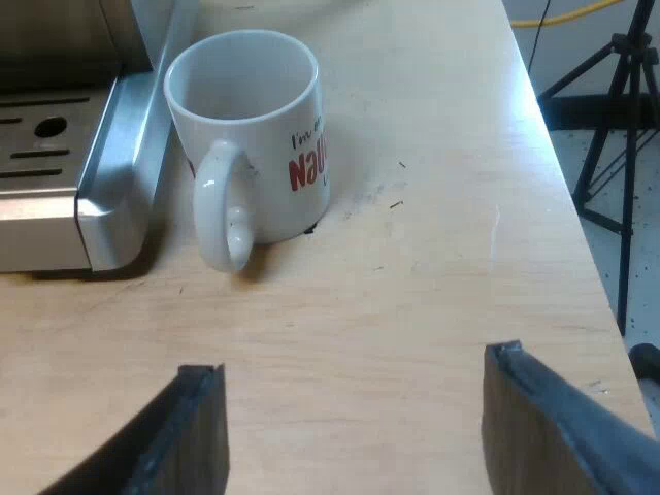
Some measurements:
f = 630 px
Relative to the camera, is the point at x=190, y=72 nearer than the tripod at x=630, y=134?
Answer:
yep
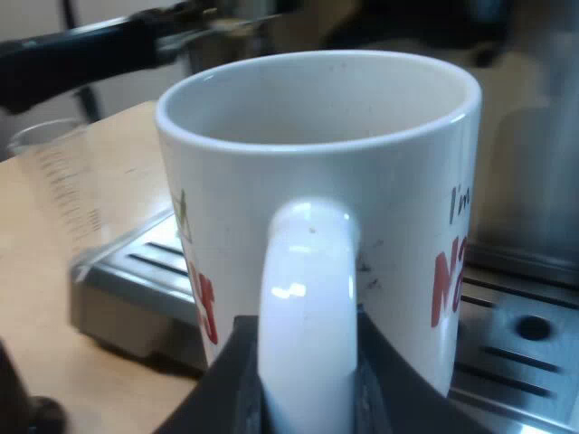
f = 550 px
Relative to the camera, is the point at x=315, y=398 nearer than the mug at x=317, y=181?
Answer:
yep
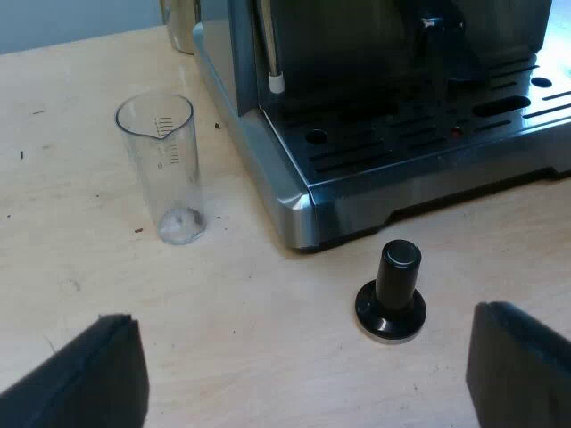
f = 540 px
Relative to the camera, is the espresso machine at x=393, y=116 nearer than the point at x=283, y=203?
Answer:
nope
